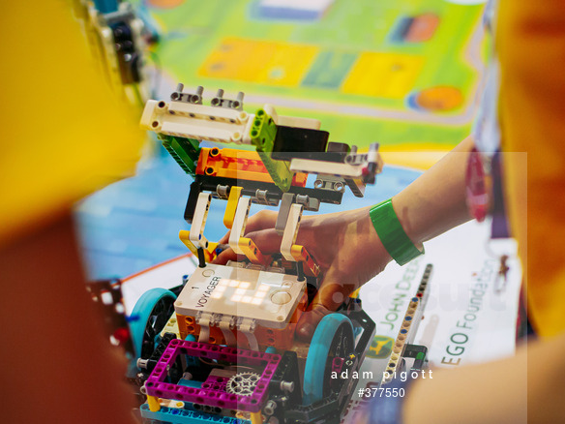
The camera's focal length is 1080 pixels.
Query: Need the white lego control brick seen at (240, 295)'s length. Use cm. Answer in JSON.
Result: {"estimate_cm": 8.3}
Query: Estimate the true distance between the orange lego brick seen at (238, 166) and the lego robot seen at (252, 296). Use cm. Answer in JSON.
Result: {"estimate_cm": 9.4}
